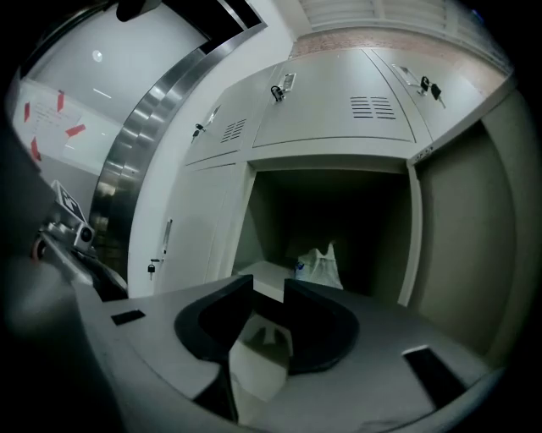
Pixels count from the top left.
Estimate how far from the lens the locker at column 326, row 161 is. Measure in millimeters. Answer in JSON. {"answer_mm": 163}
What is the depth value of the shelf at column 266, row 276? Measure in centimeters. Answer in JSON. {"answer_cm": 25.6}
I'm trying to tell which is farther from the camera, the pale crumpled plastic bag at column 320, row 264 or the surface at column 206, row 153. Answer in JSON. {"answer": "surface at column 206, row 153"}
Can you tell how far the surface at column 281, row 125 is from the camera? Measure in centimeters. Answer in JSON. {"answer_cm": 20.5}
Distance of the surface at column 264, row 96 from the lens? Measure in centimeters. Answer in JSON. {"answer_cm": 25.8}
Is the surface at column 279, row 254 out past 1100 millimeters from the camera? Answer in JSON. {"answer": false}
